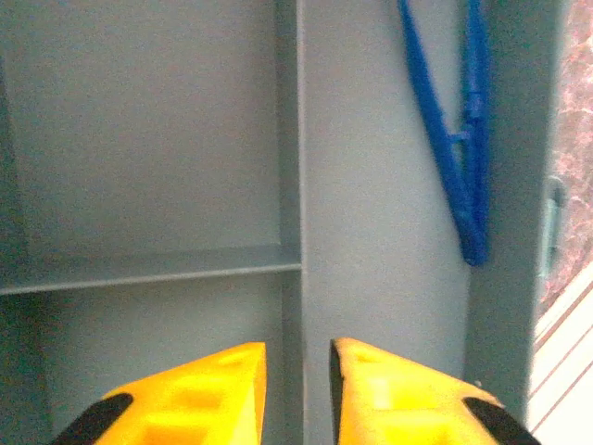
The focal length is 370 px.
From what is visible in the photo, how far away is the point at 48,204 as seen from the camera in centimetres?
10.4

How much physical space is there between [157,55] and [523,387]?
0.15 meters

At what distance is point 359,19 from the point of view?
11.7 centimetres

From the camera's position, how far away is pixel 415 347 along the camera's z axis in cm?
13.9

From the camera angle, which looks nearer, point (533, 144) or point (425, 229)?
point (533, 144)

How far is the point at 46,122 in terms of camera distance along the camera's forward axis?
0.10m

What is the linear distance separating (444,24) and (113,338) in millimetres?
150

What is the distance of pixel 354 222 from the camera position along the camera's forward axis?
0.12 meters

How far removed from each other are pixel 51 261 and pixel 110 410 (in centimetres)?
6.3

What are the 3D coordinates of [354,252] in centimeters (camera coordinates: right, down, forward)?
(2.2, 1.0, 12.7)

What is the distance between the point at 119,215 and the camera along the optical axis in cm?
10.9

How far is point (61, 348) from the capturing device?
11.0 centimetres

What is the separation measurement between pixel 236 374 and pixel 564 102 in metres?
0.31

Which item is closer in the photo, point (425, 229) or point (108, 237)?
point (108, 237)

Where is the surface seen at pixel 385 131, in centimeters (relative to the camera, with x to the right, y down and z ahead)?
(3.2, -3.1, 12.4)

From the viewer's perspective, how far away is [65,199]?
10.5 cm
